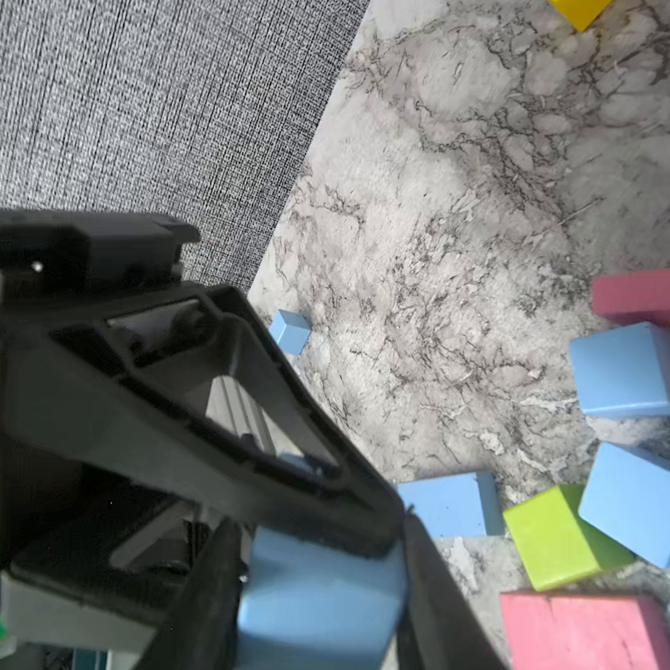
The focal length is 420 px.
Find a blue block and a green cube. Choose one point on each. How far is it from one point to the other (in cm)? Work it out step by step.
Blue block: at (651, 504), depth ~ 15.0 cm
Green cube: at (567, 551), depth ~ 17.0 cm
Gap across the image ~ 3.2 cm
Depth gap = 17.0 - 15.0 = 2.0 cm
Total distance = sqrt(gap across the image**2 + depth gap**2) = sqrt(3.2**2 + 2.0**2) = 3.8 cm
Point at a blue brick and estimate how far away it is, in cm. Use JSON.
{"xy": [630, 367], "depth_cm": 16.4}
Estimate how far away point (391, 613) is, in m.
0.08
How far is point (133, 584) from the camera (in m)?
0.09
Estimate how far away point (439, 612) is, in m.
0.07
